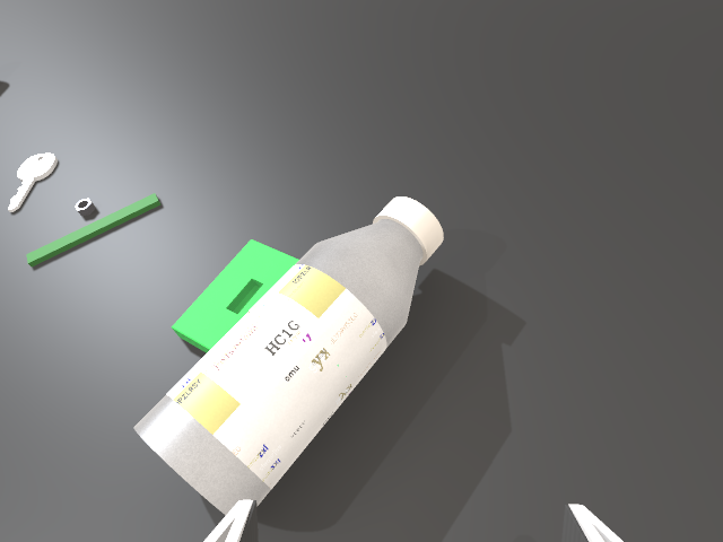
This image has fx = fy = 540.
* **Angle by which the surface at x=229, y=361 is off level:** 7°
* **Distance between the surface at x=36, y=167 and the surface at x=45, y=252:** 0.09 m
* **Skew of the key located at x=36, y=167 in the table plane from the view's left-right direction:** 87°
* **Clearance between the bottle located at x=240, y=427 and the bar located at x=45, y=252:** 0.13 m
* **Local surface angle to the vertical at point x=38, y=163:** 89°
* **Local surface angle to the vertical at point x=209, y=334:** 90°
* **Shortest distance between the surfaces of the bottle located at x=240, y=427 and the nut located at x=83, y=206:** 0.17 m
